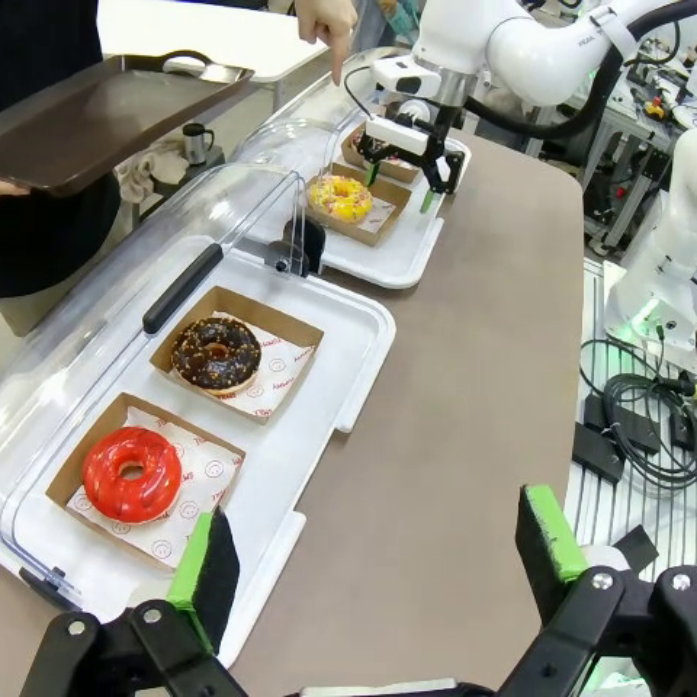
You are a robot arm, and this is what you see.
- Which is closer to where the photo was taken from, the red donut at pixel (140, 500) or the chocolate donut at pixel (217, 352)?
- The red donut.
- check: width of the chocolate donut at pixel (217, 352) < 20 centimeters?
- Yep.
